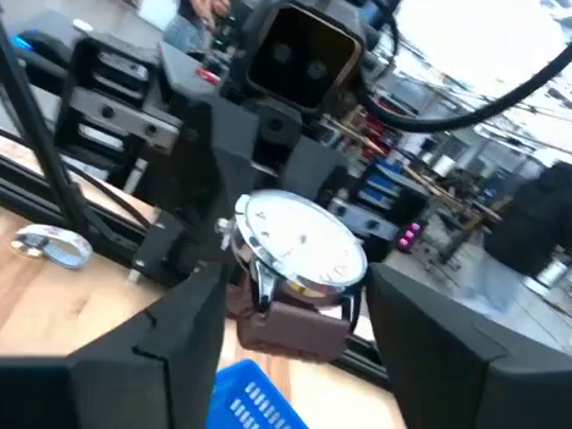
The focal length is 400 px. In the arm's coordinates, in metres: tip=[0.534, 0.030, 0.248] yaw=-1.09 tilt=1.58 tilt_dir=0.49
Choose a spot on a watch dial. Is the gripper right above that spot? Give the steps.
Watch dial: pixel (298, 232)
Going straight down, the gripper lands at: (298, 279)
Error right in the image ≈ -0.008 m
Error up in the image ≈ -0.004 m
Image right, in the arm's axes = (cos(yaw), sin(yaw)) = (cos(-1.09), sin(-1.09)) = (0.462, -0.887)
Image up, in the arm's axes = (-sin(yaw), cos(yaw)) = (0.887, 0.462)
Move = error right × image right + error up × image up = -0.008 × (0.462, -0.887) + (-0.004) × (0.887, 0.462) = (-0.007, 0.005) m
Goal = tip + move = (0.534, 0.030) + (-0.007, 0.005) = (0.527, 0.035) m
Distance to move = √((-0.007)² + 0.005²) = 0.009 m
Lined up (within 0.02 m)? 0.009 < 0.02, so yes
